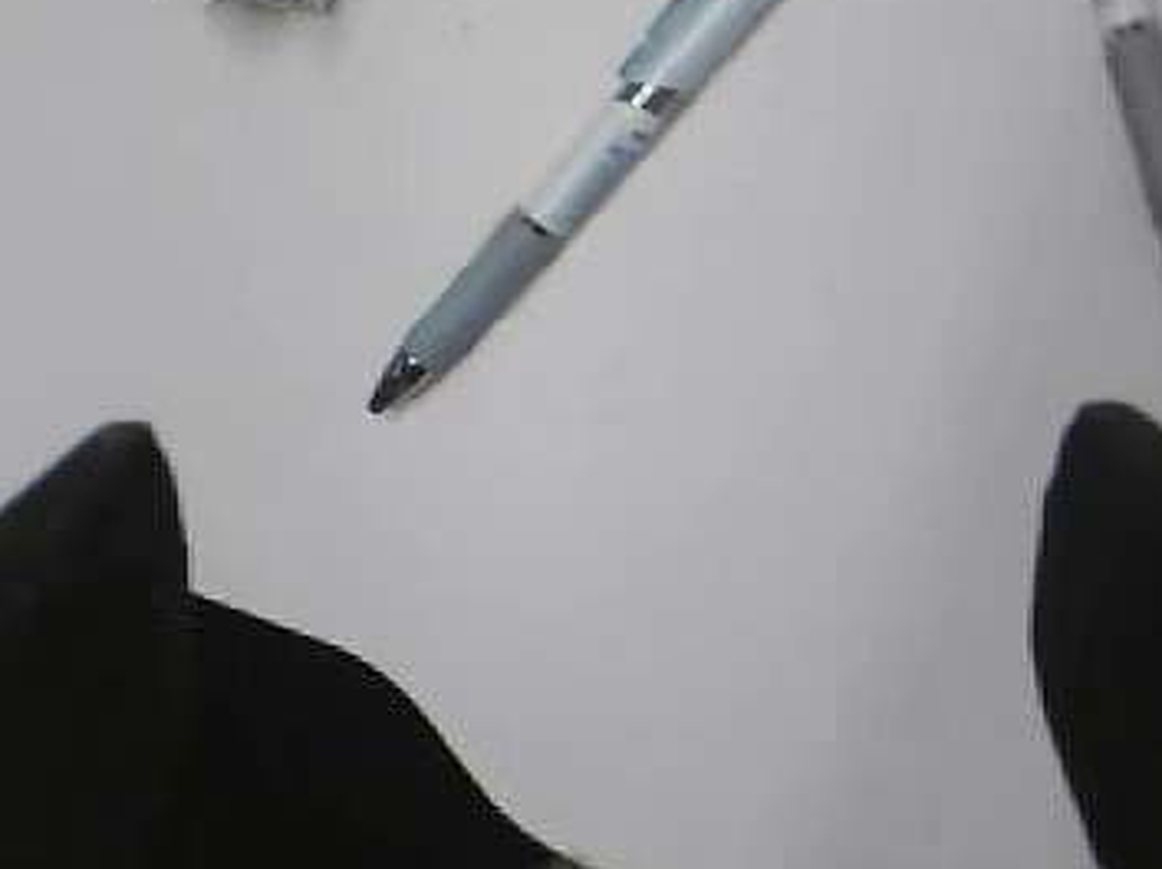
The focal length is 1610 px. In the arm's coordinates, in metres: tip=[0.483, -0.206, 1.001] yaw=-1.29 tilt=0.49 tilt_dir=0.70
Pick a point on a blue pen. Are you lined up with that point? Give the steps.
Blue pen: pixel (610, 136)
Where the gripper would land: (820, 349)
Offset right in the image ≈ -0.042 m
Offset up in the image ≈ 0.043 m
Image right, in the arm's axes = (cos(yaw), sin(yaw)) = (cos(-1.29), sin(-1.29)) = (0.277, -0.961)
Image up, in the arm's axes = (-sin(yaw), cos(yaw)) = (0.961, 0.277)
Move = offset right × image right + offset up × image up = -0.042 × (0.277, -0.961) + 0.043 × (0.961, 0.277) = (0.030, 0.052) m
New position = tip + move = (0.483, -0.206) + (0.030, 0.052) = (0.513, -0.154) m
Length of the move = √(0.030² + 0.052²) = 0.060 m
Lined up (within 0.02 m)? 0.060 ≥ 0.02, so no
